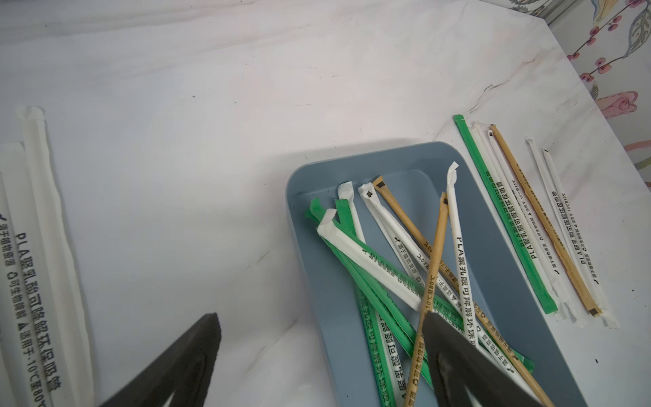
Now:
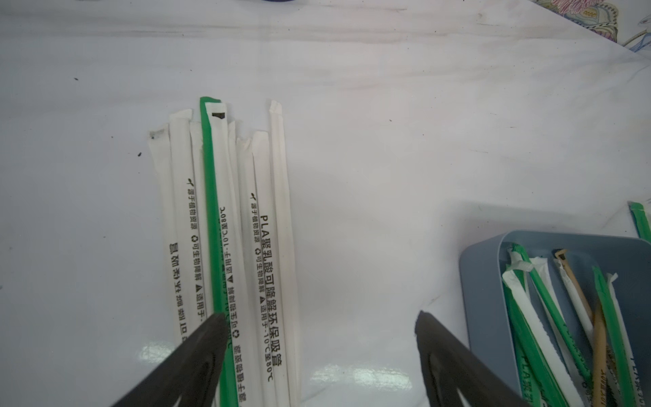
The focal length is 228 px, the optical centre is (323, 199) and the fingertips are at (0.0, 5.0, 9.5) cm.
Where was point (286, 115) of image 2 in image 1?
[52, 118]
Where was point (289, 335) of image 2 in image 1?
[69, 352]
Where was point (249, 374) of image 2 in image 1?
out of view
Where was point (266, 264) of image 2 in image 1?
[28, 285]
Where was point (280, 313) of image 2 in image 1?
[54, 332]
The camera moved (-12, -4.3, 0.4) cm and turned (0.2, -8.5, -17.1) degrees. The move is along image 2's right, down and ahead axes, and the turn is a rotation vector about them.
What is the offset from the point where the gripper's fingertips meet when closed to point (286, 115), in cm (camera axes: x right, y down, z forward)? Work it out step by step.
Match in image 1: (52, 118)
Lens distortion: small
With the camera's turn undone = (52, 118) rotated by (-0.2, 8.5, 17.1) degrees = (151, 68)
Parallax in x = 151 - 286 = -135 px
Pixels from centre = 151 - 323 = -172 px
Depth = (focal length * move right - pixels from centre * move ahead) / parallax = (228 * (-12) - (-172) * 0.4) / (-135) = (-2736 - (-68.8)) / (-135) = -2667.2 / (-135) = 19.8 cm
Right of the camera ~ -3.2 cm
Down from the camera ~ -6.8 cm
Offset = (right, down, depth) - fingertips = (-3.2, -6.8, 19.8) - (0.0, 5.0, 9.5) = (-3.2, -11.8, 10.3) cm
Would the fingertips close on that exact spot? no
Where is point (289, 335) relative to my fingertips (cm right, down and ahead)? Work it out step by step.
Match in image 1: (69, 352)
Lens distortion: small
With the camera's turn undone = (69, 352) rotated by (-0.2, 8.5, 17.1) degrees = (107, 266)
Parallax in x = 107 - 289 = -182 px
Pixels from centre = 107 - 323 = -216 px
Depth = (focal length * move right - pixels from centre * move ahead) / parallax = (228 * (-12) - (-216) * 0.4) / (-182) = (-2736 - (-86.4)) / (-182) = -2649.6 / (-182) = 14.6 cm
Right of the camera ~ -2.2 cm
Down from the camera ~ 8.2 cm
Offset = (right, down, depth) - fingertips = (-2.2, 8.2, 14.6) - (0.0, 5.0, 9.5) = (-2.2, 3.2, 5.1) cm
Would the fingertips close on that exact spot? no
